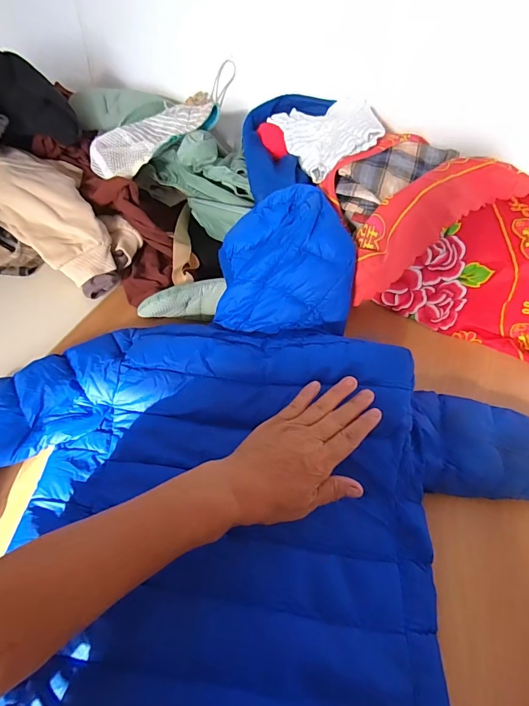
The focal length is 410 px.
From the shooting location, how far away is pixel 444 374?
1.770ft

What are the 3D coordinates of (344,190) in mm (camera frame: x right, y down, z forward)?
(110, -222, 558)

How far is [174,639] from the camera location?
12.96 inches

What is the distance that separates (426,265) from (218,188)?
32.5 centimetres

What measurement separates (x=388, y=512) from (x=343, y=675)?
0.449 ft

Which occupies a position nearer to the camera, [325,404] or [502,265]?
[325,404]

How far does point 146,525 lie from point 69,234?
440 millimetres

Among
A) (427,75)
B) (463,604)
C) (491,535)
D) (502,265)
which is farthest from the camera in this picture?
(427,75)

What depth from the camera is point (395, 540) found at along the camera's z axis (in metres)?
0.383

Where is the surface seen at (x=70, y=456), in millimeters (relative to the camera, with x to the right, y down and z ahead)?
(-199, 106, 418)

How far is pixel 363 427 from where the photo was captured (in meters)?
0.382

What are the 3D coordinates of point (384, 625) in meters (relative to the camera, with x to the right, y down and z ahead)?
(0.101, 0.228, 0.342)

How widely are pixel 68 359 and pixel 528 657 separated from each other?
0.529 meters

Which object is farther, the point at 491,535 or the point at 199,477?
the point at 491,535

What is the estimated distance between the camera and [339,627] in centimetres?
33.9

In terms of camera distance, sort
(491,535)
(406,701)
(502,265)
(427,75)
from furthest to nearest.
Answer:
(427,75) > (502,265) > (491,535) > (406,701)

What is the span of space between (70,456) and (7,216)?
1.264 ft

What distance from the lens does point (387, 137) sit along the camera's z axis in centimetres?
58.3

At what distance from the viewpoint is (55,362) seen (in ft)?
1.525

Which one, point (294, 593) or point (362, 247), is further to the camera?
point (362, 247)

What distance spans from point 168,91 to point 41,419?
664 millimetres

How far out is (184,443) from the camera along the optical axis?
1.429 feet

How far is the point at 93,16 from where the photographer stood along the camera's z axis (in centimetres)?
71.3
